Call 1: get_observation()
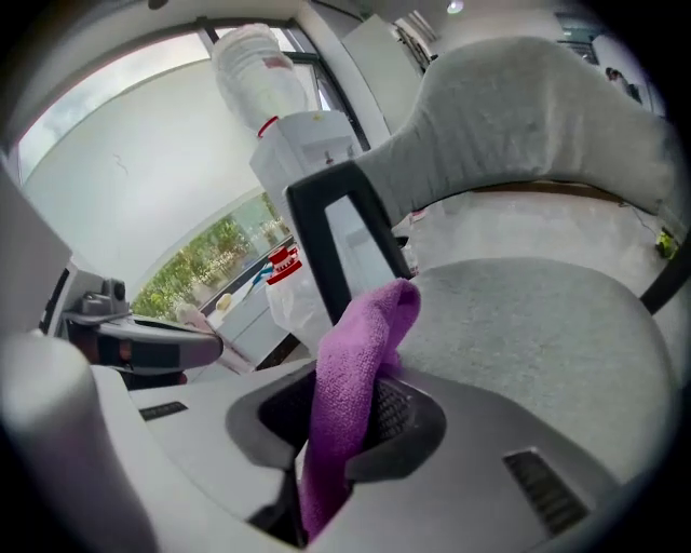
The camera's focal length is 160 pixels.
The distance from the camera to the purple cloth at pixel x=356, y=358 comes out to eight centimetres.
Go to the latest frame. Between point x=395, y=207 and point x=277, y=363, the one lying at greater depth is point x=277, y=363.
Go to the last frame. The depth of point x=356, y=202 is twenty-one centimetres.
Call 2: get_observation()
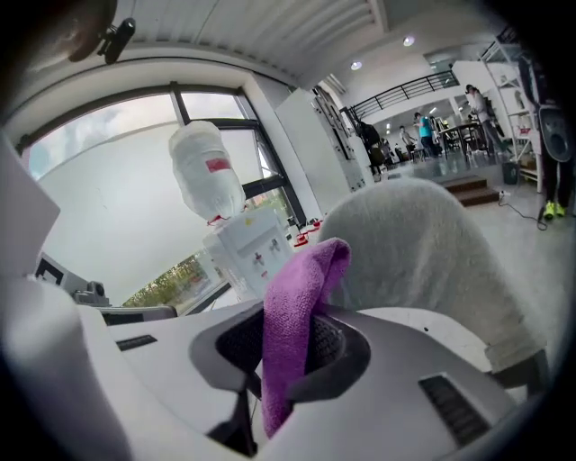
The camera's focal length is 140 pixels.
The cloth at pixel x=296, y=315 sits eight centimetres from the camera.
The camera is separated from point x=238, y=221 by fifty-two centimetres.
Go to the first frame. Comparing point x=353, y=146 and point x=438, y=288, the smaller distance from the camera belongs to point x=438, y=288.
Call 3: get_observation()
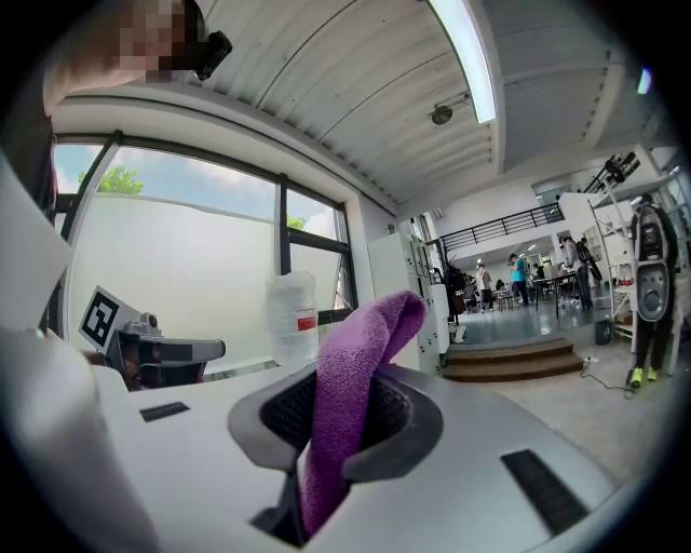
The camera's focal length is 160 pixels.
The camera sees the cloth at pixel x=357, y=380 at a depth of seven centimetres.
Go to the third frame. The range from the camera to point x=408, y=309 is eleven centimetres.
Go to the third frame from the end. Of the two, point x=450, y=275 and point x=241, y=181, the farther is point x=241, y=181.
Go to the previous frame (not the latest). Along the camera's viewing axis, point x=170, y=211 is eighty-seven centimetres out.
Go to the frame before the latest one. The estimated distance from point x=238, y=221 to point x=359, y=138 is two hundred forty-eight centimetres.
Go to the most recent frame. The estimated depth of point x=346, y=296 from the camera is two hundred centimetres.
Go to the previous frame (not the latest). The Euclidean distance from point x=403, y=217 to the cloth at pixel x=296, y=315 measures twenty-five centimetres.
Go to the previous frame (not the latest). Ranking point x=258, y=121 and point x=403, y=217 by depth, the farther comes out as point x=258, y=121.
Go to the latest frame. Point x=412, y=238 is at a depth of one hundred ninety-seven centimetres.
